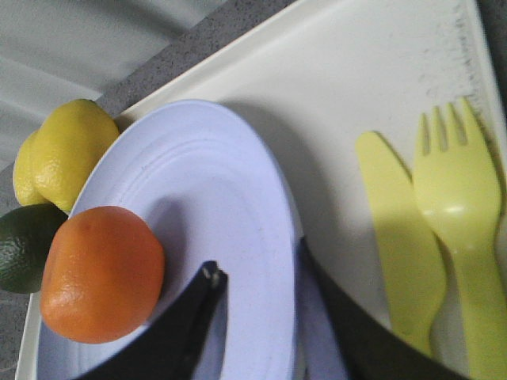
end effector tip to the white tray at [331, 70] distance: 0.124 metres.
the orange horizontal side vs hand: Left.
the orange camera range: 0.186 metres.
